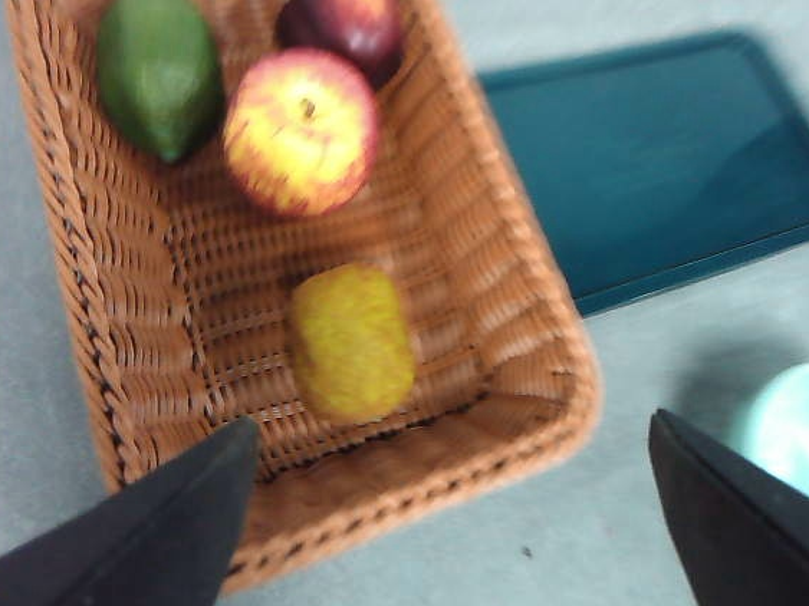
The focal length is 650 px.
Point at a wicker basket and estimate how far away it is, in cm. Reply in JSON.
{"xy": [539, 303], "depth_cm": 29.9}
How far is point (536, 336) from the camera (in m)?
0.30
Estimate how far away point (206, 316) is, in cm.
30.8
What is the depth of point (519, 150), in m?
0.39
